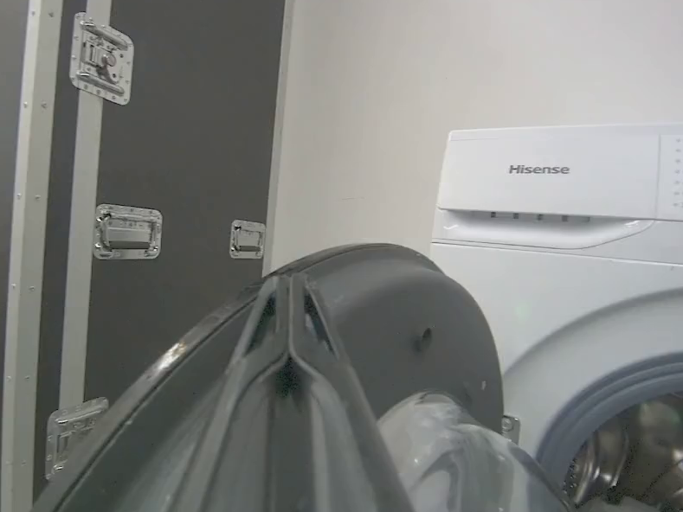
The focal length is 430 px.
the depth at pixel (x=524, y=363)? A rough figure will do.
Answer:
roughly 46 centimetres
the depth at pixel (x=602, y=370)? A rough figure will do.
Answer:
roughly 44 centimetres
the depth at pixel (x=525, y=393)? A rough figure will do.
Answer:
roughly 46 centimetres
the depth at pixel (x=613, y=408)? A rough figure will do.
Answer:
roughly 43 centimetres
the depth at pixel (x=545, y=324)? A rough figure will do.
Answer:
roughly 45 centimetres
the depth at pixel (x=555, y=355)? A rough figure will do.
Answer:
roughly 45 centimetres
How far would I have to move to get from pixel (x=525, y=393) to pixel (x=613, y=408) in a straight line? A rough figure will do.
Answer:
roughly 8 centimetres
